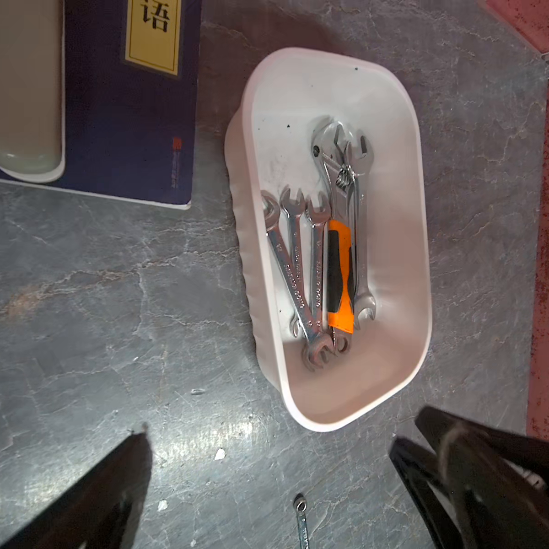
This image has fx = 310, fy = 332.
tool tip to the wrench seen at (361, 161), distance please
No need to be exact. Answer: Close to 10 inches.
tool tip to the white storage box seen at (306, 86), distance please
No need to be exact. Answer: Close to 9 inches.
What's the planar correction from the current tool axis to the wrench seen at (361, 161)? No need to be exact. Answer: Go 2 inches right and 2 inches up.
